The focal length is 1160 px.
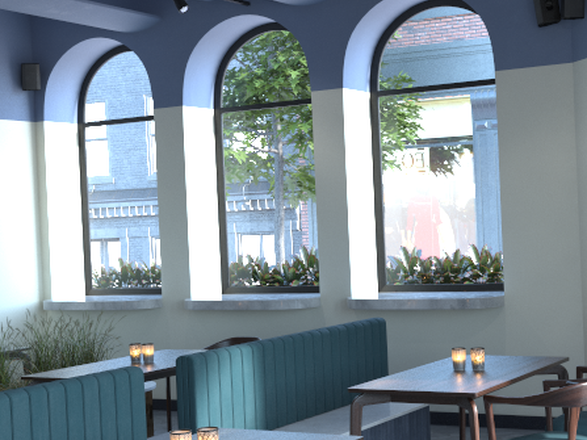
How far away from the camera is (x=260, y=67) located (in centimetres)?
1037

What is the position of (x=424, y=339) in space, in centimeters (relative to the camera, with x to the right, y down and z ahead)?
(102, 93, 905)

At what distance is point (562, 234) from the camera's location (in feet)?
27.8

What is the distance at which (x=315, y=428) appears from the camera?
648 centimetres

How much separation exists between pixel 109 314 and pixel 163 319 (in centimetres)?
62

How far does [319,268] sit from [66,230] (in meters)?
2.96

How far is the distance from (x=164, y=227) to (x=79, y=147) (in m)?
1.66

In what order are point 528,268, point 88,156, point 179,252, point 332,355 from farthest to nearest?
point 88,156
point 179,252
point 528,268
point 332,355

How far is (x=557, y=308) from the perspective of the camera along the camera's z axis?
850 cm

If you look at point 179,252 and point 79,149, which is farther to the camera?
point 79,149

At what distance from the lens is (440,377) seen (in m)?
6.11

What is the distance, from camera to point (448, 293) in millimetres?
9212

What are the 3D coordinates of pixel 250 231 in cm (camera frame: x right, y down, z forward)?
(-39, 11, 1045)

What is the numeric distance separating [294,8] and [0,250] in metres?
3.50

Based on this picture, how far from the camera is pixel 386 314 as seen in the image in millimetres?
9213

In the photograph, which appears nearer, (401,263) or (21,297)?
(401,263)

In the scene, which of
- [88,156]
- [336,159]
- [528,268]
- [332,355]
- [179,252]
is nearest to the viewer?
[332,355]

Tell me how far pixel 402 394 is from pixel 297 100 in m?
4.72

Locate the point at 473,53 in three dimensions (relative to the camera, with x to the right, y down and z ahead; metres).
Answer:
(1.44, -1.33, 9.33)

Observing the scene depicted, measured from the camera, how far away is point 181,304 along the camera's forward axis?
10239 millimetres

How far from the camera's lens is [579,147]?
27.4 feet

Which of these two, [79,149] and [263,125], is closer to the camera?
[263,125]

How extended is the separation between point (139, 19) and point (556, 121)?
3.76 meters
